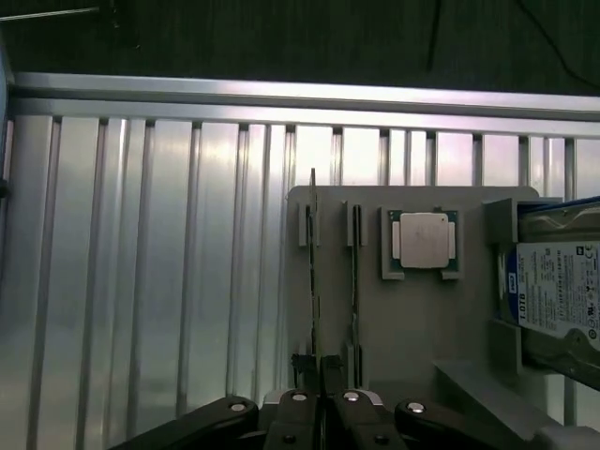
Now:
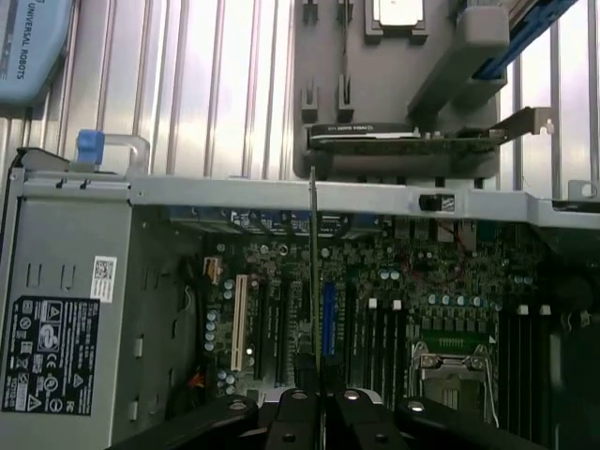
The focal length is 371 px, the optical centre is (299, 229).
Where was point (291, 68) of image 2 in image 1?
[284, 310]
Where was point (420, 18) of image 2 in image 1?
[452, 256]
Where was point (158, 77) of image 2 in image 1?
[112, 320]
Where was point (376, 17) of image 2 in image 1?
[395, 255]
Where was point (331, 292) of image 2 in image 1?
out of view
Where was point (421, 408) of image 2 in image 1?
on the gripper
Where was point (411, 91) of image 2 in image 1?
[437, 347]
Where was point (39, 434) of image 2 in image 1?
out of view
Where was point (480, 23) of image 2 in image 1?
out of view
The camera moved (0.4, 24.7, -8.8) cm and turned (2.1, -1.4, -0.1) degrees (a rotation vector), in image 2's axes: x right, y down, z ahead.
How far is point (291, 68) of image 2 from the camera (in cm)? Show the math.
Same point in image 1: (284, 310)
Lens distortion: small
With the camera's turn undone = (284, 310) rotated by (-2.1, 1.4, 0.1) degrees = (293, 324)
Shift in y = 324 - 68 = 256 px
Pixels from centre = 324 - 229 = 95 px
Depth = (focal length * move down - pixels from centre * move ahead) / shift = (371 * 24.7 - 95 * (-8.8)) / 256 = (9163.7 - (-836)) / 256 = 9999.7 / 256 = 39.1 cm
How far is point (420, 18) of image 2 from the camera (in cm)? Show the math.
Same point in image 1: (452, 256)
Lens distortion: small
With the camera's turn undone = (452, 256) rotated by (-2.1, 1.4, 0.1) degrees = (463, 270)
Shift in y = 270 - 18 = 252 px
Pixels from centre = 270 - 229 = 41 px
Depth = (focal length * move down - pixels from centre * move ahead) / shift = (371 * 24.7 - 41 * (-8.8)) / 252 = (9163.7 - (-360.8)) / 252 = 9524.5 / 252 = 37.8 cm
